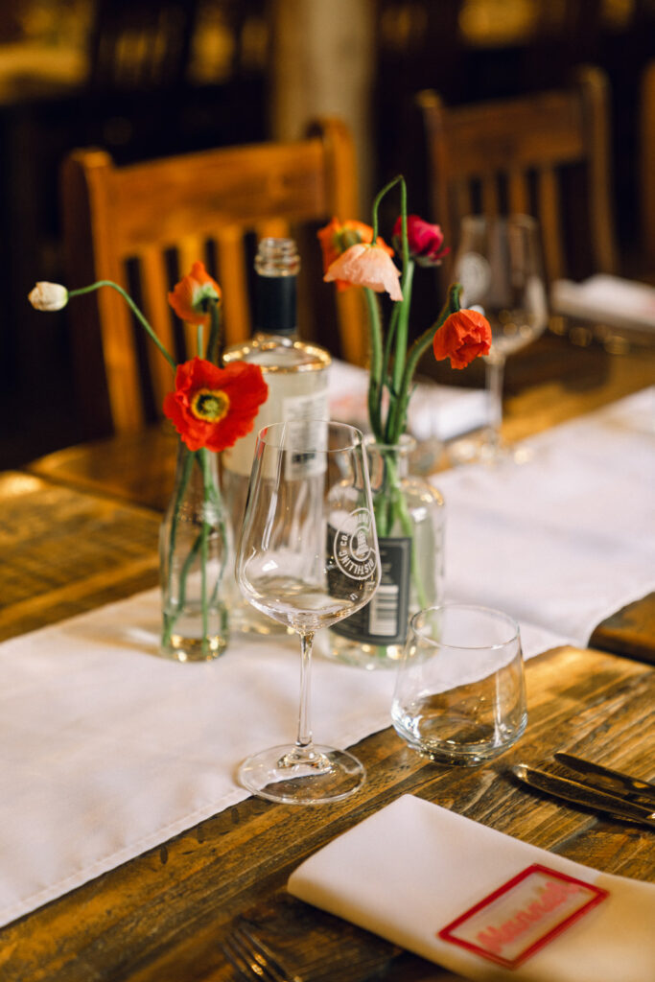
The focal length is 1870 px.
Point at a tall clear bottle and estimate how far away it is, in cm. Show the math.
Location: (284, 389)
Edge pixels: (245, 630), (290, 239)
Span in the image = √((290 - 245)² + (630 - 239)²) = 394 px
Actual span ≈ 25.1 cm
Distance from the camera = focal length × actual span / span in the image = 1870 × 25.1 / 394 = 119.1 cm
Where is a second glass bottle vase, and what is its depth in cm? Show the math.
Location: (398, 560)
Edge pixels: (372, 667), (411, 438)
Span in the image = √((411 - 372)² + (667 - 438)²) = 232 px
Actual span ≈ 14.5 cm
Distance from the camera = focal length × actual span / span in the image = 1870 × 14.5 / 232 = 116.9 cm
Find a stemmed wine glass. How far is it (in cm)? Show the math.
Location: (308, 579)
Edge pixels: (301, 804), (311, 420)
Span in the image = √((311 - 301)² + (804 - 420)²) = 384 px
Actual span ≈ 21.4 cm
Distance from the camera = focal length × actual span / span in the image = 1870 × 21.4 / 384 = 104.2 cm
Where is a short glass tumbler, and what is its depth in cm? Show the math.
Location: (459, 685)
Edge pixels: (456, 763), (463, 604)
Span in the image = √((463 - 456)² + (763 - 604)²) = 159 px
Actual span ≈ 9.1 cm
Distance from the camera = focal length × actual span / span in the image = 1870 × 9.1 / 159 = 107.0 cm
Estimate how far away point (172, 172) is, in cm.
172.0
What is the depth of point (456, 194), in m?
2.031
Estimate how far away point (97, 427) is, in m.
1.702
